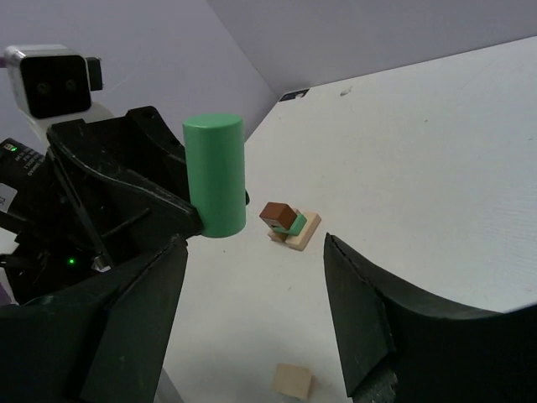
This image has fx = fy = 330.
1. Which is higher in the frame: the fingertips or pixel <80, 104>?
pixel <80, 104>
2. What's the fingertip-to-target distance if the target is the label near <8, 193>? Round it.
22 cm
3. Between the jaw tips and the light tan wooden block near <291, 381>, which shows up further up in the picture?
the jaw tips
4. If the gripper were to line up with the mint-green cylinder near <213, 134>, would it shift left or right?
left
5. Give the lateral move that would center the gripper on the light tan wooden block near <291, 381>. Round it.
right 3 cm
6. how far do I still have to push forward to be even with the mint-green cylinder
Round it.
4 cm
